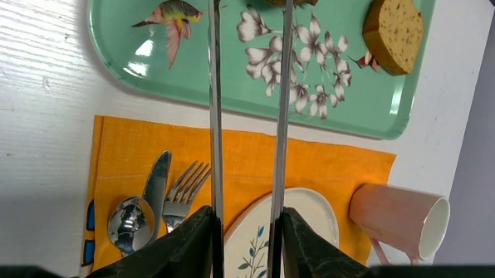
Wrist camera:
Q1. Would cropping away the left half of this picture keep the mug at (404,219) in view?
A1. Yes.

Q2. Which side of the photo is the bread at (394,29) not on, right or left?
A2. Left.

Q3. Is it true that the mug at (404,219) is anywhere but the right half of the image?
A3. No.

